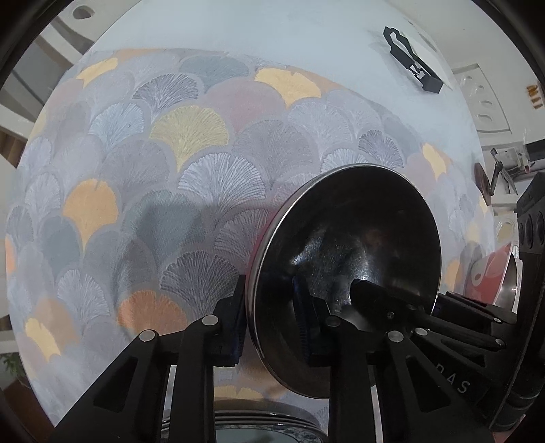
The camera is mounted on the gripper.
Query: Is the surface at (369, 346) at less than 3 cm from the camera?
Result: No
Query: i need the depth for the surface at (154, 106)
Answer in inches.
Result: 4.7 in
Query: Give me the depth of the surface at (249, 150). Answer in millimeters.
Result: 133 mm
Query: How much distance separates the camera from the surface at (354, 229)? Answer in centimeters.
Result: 13.8 cm
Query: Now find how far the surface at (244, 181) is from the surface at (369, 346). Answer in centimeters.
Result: 11.4 cm
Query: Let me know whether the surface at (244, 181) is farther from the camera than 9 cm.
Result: Yes
